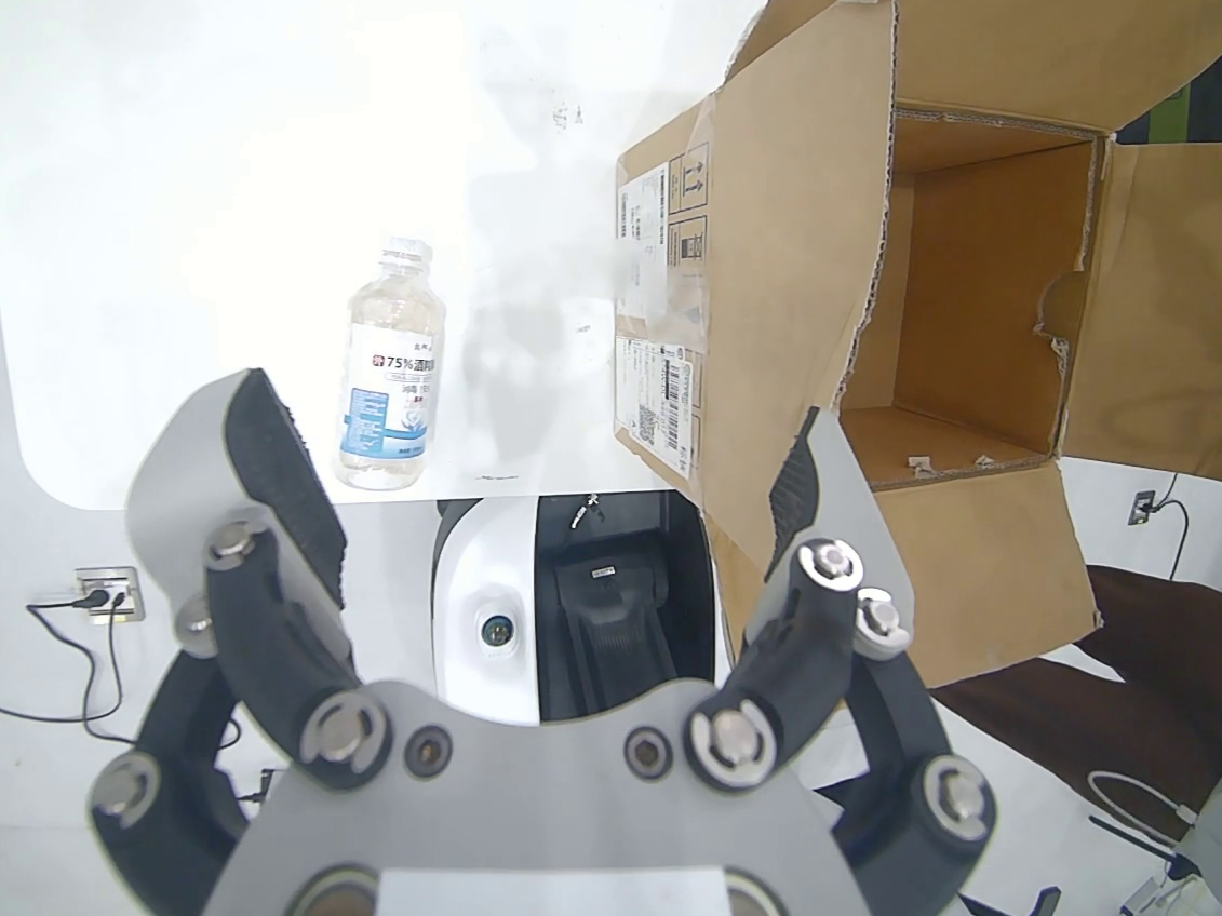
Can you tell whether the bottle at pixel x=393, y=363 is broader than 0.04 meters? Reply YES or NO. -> YES
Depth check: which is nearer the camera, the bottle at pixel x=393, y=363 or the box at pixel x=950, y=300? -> Should be the bottle.
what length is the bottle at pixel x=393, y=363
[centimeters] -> I make the bottle at pixel x=393, y=363 about 18.0 centimeters.
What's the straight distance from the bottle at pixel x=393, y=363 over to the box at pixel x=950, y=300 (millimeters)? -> Close to 476 millimeters.
